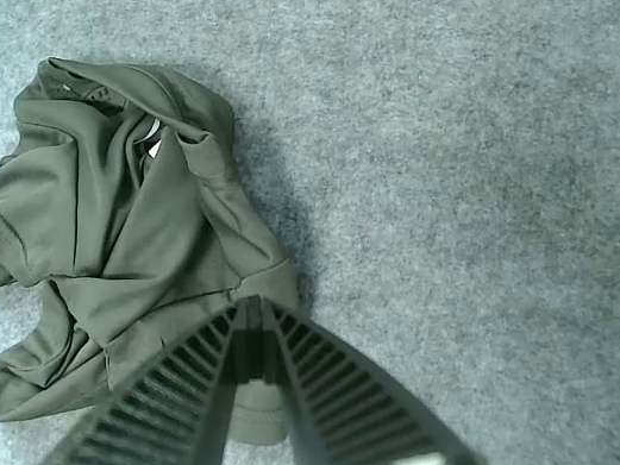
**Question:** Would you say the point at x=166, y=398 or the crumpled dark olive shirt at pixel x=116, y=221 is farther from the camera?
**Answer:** the crumpled dark olive shirt at pixel x=116, y=221

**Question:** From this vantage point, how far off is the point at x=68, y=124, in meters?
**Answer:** 0.309 m

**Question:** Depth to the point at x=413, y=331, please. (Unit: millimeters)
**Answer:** 294 mm

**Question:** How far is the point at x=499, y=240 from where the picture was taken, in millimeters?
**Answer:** 293 mm

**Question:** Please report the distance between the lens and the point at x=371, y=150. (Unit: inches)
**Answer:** 12.1 in

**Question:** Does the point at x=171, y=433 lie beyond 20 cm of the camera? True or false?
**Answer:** false

